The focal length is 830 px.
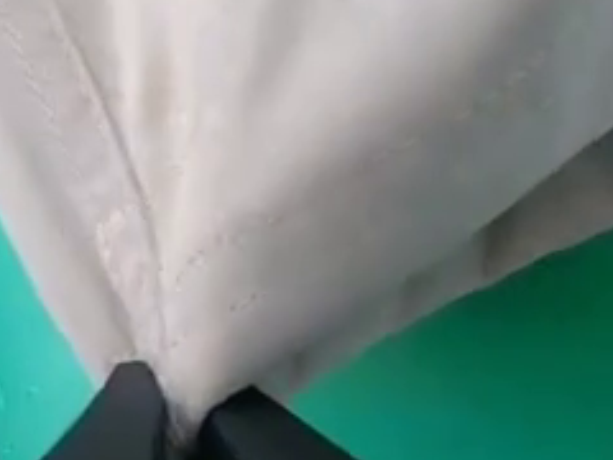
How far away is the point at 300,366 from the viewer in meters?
0.11

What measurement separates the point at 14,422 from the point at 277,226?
130 mm

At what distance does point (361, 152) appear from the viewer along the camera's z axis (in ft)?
0.37

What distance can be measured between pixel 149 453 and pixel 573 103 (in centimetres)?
7.7

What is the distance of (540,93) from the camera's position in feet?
0.39

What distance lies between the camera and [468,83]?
11.6cm

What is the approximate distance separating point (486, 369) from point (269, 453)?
83 mm

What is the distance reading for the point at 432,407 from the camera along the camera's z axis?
0.16 meters

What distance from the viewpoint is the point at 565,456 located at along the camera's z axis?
150mm

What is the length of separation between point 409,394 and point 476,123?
62 mm

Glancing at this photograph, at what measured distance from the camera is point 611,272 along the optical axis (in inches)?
5.74

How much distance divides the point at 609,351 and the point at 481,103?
0.05 meters

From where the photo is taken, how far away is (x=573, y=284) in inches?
5.83

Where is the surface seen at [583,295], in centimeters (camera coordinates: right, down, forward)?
(4.3, 1.1, 14.8)

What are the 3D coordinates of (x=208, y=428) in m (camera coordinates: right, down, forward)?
(-0.011, 0.021, 0.089)

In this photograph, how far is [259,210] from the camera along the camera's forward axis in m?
0.11

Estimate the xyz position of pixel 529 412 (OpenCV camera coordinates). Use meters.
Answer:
(0.036, 0.031, 0.152)
